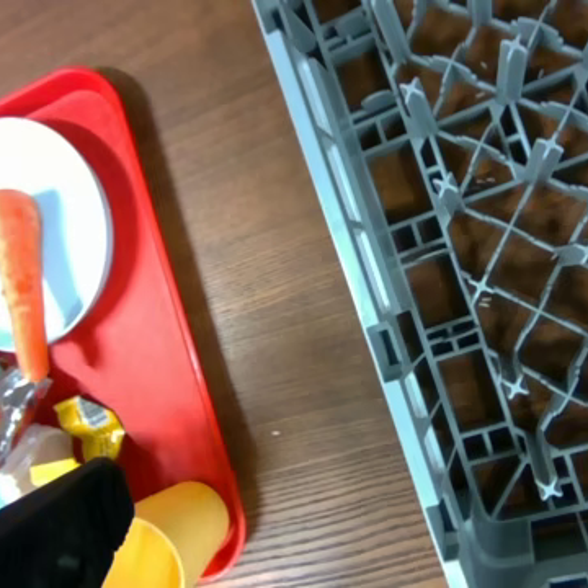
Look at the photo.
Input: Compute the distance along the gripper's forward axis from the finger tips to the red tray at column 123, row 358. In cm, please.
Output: 28.8 centimeters
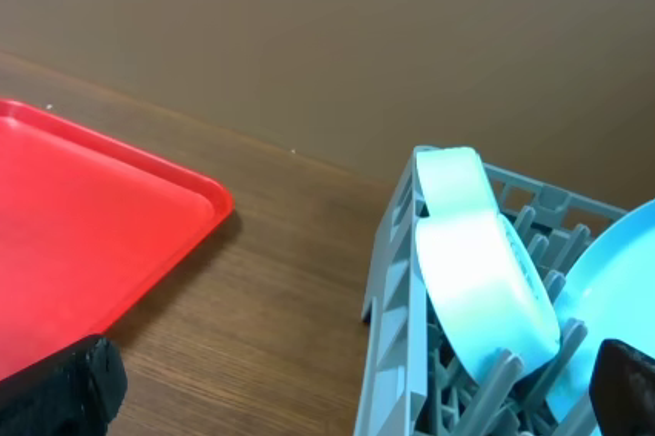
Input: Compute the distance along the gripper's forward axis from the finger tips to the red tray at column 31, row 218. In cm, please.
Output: 25.9 centimeters
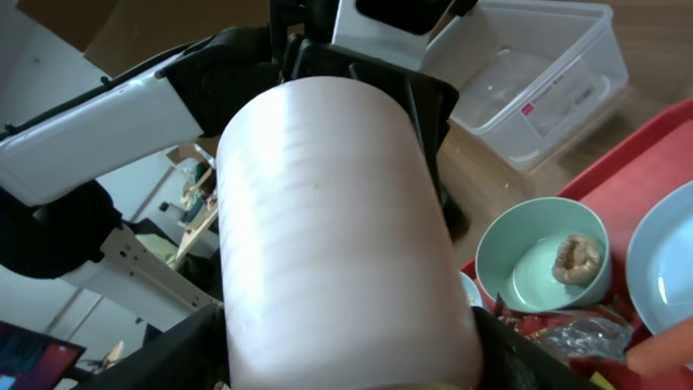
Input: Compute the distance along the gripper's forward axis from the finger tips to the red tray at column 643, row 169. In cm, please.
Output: 24.9 centimeters
